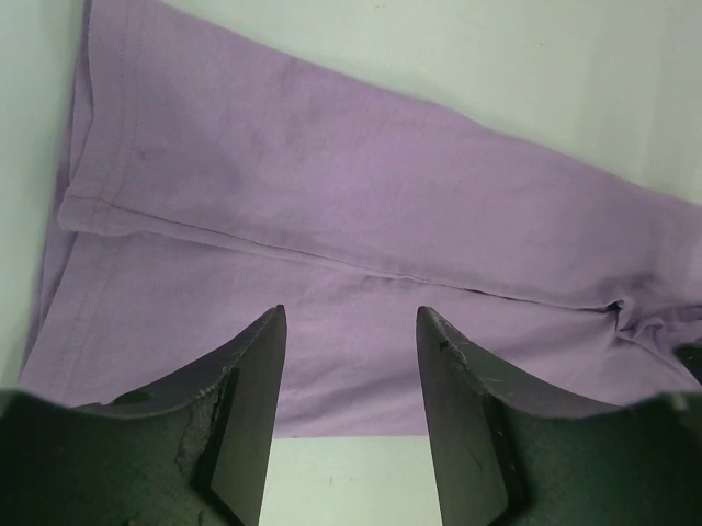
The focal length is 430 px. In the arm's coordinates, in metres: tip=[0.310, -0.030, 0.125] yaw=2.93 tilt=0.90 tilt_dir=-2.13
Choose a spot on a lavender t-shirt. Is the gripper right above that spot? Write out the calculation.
Lavender t-shirt: at (329, 186)
Spot straight below the gripper: (272, 286)
Gap right in the picture ≈ 0.035 m
Gap up in the picture ≈ 0.060 m
Picture right, in the arm's axes = (cos(yaw), sin(yaw)) = (cos(2.93), sin(2.93)) = (-0.978, 0.210)
Picture up, in the arm's axes = (-sin(yaw), cos(yaw)) = (-0.210, -0.978)
Move = gap right × picture right + gap up × picture up = 0.035 × (-0.978, 0.210) + 0.060 × (-0.210, -0.978) = (-0.047, -0.051) m
Goal = tip + move = (0.310, -0.030) + (-0.047, -0.051) = (0.263, -0.081) m
Distance to move = √((-0.047)² + (-0.051)²) = 0.069 m
Lined up (within 0.02 m)? 0.069 ≥ 0.02, so no
